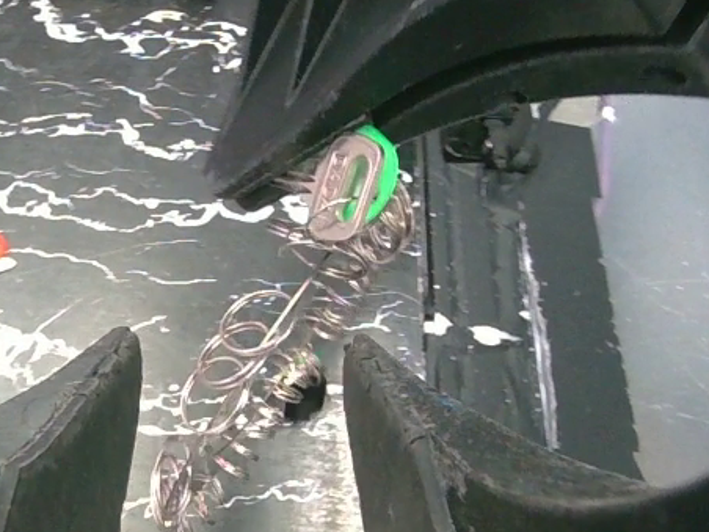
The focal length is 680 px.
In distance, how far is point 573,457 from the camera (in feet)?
1.343

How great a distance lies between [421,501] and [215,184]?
119 millimetres

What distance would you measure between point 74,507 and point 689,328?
18.09 inches

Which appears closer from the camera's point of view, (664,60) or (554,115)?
(664,60)

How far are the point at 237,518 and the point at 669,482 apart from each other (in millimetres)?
249

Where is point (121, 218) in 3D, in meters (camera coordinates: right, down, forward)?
(-0.147, -0.030, 0.410)

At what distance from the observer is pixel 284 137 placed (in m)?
0.163

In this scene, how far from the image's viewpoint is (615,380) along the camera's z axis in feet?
1.444

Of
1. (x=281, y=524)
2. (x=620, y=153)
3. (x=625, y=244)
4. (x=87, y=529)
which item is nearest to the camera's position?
(x=87, y=529)

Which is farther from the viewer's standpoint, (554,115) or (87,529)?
(554,115)

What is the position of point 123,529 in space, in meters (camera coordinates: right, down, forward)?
(-0.117, 0.134, 0.329)

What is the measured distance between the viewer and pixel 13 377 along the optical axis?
0.349 meters

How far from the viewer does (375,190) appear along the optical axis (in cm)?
15.2

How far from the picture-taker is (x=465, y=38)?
0.133 meters

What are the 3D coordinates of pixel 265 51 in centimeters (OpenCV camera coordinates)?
(-2.4, -5.7, 17.8)

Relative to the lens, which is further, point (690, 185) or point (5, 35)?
point (690, 185)

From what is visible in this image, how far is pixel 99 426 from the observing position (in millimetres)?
104

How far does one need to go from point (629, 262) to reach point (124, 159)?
346 mm

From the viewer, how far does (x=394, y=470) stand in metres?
0.098

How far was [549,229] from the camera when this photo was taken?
0.484m

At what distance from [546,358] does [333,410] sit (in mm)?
139

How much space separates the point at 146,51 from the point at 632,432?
0.407 m

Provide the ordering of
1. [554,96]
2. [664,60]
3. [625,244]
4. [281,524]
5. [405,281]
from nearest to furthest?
[664,60] → [554,96] → [281,524] → [405,281] → [625,244]
